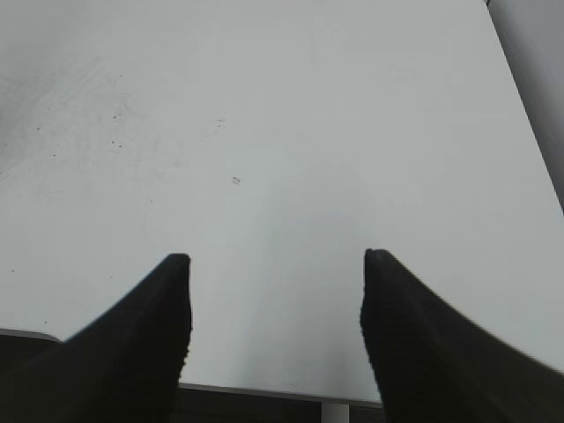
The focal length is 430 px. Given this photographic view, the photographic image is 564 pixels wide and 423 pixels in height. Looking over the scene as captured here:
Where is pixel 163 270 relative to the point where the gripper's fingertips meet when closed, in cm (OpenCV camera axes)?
(-2.8, -0.7, -1.7)

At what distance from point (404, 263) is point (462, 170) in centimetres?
13.1

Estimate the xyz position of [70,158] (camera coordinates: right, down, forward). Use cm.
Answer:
(-20.4, -3.6, 41.7)

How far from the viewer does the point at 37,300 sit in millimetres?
333

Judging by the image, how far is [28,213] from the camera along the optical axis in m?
0.377

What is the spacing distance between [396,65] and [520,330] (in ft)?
1.079

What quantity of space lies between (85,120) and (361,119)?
0.954 ft

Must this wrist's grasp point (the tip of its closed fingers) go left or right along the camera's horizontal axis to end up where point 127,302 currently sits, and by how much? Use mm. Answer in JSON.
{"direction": "left", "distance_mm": 31}

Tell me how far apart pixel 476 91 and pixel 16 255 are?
0.501 m

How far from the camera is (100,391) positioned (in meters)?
0.063

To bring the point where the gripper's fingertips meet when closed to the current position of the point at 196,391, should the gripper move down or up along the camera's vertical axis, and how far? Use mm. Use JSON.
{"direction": "down", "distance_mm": 113}

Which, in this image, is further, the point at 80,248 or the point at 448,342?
the point at 80,248

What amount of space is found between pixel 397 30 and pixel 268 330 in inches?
17.18

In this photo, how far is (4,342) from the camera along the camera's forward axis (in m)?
0.318

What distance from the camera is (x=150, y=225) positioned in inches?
14.88

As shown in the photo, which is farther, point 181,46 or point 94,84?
point 181,46

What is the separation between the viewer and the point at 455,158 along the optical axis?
446 mm

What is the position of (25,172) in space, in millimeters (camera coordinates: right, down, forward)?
(-239, -21, 404)

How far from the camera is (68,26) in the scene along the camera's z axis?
539mm

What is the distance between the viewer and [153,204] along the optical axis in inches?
15.38

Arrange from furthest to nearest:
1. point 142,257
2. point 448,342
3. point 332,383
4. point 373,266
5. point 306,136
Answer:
1. point 306,136
2. point 142,257
3. point 332,383
4. point 373,266
5. point 448,342

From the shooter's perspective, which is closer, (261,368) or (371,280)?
(371,280)

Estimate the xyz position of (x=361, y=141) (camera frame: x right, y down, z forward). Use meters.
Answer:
(0.081, -0.057, 0.453)

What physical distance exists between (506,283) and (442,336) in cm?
33.2

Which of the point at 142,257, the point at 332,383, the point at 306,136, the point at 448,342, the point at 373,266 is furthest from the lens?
the point at 306,136

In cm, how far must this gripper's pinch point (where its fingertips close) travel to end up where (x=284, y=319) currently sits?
22.6

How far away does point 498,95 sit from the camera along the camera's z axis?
509 mm
